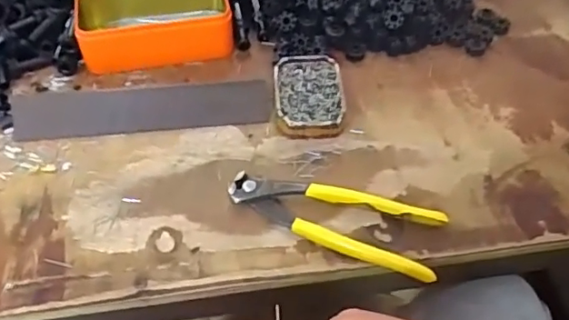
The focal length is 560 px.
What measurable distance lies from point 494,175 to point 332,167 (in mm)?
134

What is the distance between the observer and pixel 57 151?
47.3 cm

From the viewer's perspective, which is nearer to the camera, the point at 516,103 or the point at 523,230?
the point at 523,230

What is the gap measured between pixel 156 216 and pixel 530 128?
1.091 feet

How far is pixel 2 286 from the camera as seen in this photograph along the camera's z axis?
39.3cm

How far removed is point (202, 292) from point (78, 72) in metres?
0.260

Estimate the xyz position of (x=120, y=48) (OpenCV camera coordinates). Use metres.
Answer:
(-0.154, -0.105, 0.524)

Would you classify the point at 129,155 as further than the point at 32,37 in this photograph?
No

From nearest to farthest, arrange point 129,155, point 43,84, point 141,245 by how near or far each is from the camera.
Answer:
1. point 141,245
2. point 129,155
3. point 43,84

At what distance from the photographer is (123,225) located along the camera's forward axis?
0.431 meters

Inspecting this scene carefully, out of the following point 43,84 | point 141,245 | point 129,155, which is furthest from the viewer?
point 43,84

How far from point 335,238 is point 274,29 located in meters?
0.243

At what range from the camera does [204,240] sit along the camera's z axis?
0.422 meters

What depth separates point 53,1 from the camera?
1.846 ft

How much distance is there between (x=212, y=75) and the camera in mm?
537

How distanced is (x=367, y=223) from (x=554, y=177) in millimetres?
166

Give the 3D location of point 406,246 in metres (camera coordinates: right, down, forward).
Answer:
(0.093, 0.066, 0.425)

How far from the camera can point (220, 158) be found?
47.3 centimetres

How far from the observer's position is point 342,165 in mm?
472

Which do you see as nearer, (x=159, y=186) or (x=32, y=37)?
(x=159, y=186)

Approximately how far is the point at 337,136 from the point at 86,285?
0.234 m

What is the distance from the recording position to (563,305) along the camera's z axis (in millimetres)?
876

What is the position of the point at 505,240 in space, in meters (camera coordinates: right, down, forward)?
(0.167, 0.061, 0.420)
